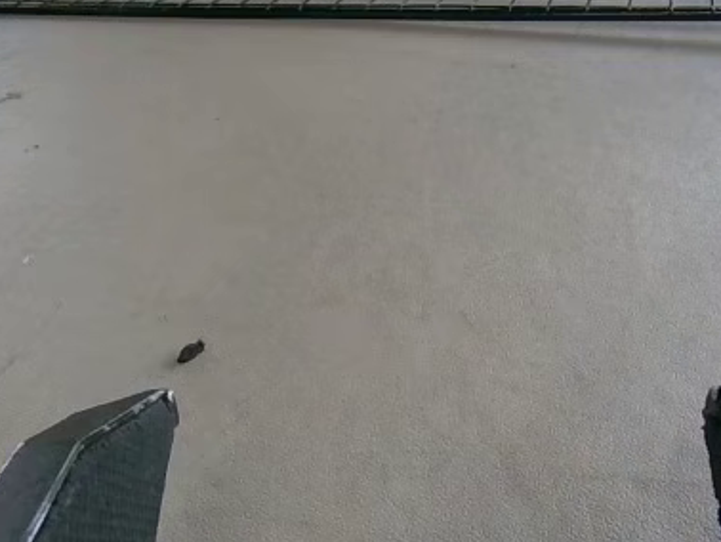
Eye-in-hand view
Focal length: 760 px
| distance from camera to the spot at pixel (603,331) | 5.6 inches |
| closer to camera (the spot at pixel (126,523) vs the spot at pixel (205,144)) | the spot at pixel (126,523) |
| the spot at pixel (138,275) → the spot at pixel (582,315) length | 3.8 inches |
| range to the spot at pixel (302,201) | 7.4 inches |
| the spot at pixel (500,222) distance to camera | 6.8 inches |
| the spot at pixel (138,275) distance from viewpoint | 6.8 inches |
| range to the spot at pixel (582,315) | 5.7 inches |
